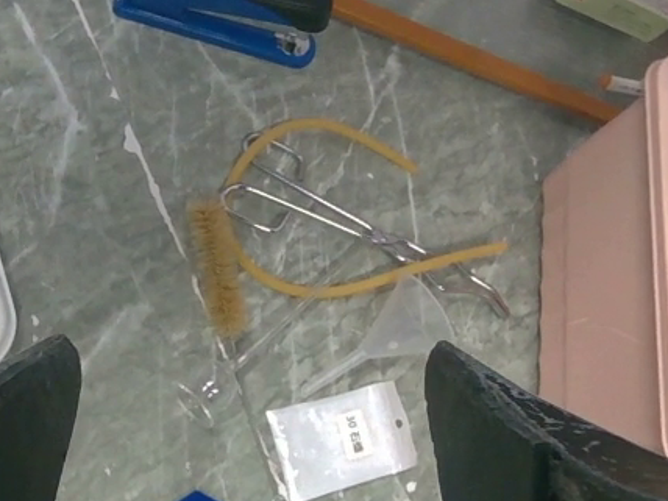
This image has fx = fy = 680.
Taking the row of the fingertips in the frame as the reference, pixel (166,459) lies below it.
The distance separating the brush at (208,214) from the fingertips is 11.3 in.
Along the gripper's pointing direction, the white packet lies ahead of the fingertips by 4.2 in.
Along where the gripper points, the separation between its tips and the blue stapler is 14.0 in.
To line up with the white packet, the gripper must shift right.
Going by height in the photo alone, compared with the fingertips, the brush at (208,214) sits higher.
